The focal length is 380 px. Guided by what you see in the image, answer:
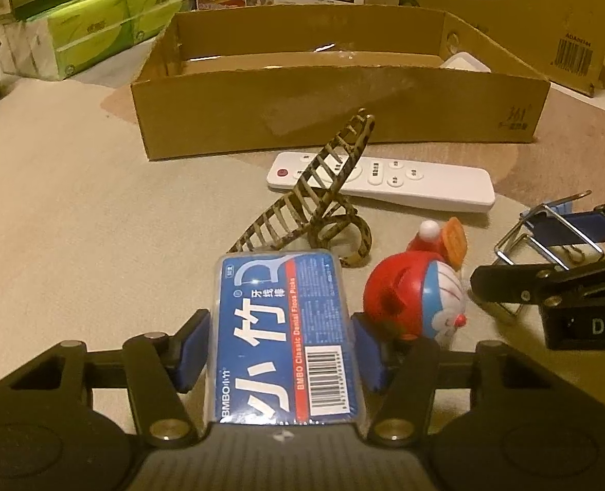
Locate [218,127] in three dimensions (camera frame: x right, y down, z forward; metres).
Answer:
(-0.058, -0.081, 0.253)

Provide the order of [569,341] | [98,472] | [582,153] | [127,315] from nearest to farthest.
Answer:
1. [98,472]
2. [569,341]
3. [127,315]
4. [582,153]

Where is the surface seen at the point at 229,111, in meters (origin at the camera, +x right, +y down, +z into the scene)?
(-0.049, -0.090, 0.245)

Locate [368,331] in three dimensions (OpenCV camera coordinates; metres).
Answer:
(0.021, 0.028, 0.121)

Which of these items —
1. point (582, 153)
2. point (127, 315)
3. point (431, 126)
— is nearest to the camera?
point (127, 315)

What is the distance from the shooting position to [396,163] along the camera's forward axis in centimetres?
24.2

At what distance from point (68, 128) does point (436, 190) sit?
0.33 metres

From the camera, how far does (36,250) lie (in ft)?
0.66

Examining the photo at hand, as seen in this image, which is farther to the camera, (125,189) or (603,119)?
(603,119)

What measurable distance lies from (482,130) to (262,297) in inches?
9.72

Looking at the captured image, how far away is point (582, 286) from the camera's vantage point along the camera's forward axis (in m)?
0.12

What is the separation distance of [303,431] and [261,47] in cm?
43.4

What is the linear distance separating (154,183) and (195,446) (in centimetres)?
22.3

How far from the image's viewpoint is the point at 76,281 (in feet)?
0.62

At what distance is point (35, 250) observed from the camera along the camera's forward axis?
202 mm

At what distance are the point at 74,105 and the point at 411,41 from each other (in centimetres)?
40.6

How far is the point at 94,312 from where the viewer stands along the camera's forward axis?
0.18 m

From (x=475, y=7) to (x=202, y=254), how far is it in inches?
19.60

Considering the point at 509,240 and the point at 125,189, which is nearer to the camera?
the point at 509,240

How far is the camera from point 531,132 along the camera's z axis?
295mm

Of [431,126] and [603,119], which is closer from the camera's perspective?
[431,126]

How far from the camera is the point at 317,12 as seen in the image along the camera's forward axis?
1.253 ft

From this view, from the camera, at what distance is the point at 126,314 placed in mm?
178
